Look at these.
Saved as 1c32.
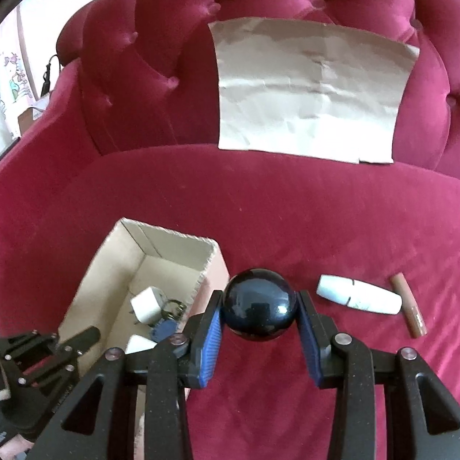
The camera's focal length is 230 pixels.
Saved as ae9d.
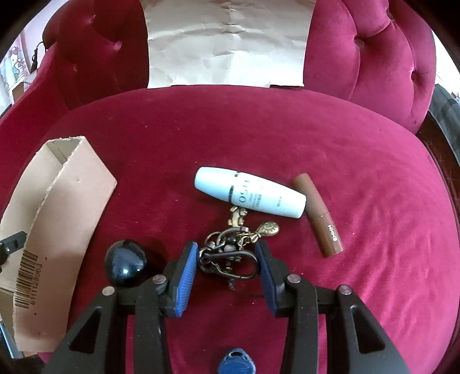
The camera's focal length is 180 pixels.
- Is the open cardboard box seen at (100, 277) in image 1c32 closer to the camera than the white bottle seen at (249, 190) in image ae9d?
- no
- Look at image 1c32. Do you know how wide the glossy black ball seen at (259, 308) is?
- 4 cm
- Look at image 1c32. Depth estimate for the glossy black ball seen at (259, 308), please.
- 10 cm
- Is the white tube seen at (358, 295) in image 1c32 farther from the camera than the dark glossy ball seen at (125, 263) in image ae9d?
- yes
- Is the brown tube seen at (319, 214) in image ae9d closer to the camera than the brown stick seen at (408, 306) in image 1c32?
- yes
